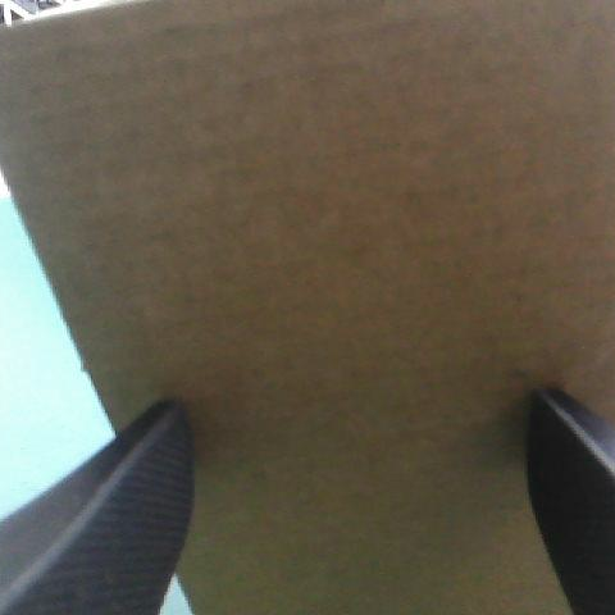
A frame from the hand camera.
Operator: What is the two-direction offset between the gripper axis and the brown board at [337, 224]?
A) left by 0.4 centimeters, up by 4.2 centimeters
B) left by 0.4 centimeters, down by 4.2 centimeters
Robot: A)
